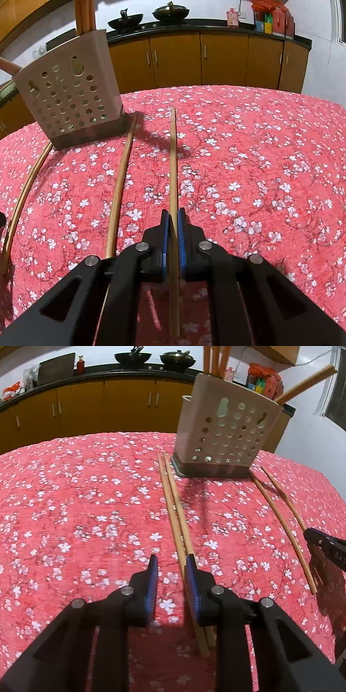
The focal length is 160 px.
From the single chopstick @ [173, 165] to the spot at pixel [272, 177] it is 104 mm.
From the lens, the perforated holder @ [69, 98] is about 159 mm away.
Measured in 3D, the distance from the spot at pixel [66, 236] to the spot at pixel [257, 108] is 317 mm.
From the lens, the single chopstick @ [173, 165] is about 167 mm away.
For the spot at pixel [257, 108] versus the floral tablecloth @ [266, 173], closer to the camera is the floral tablecloth @ [266, 173].
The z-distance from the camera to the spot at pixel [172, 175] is 158 mm.
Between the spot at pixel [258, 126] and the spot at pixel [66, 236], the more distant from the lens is the spot at pixel [258, 126].
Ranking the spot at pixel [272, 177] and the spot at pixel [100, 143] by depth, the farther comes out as the spot at pixel [100, 143].
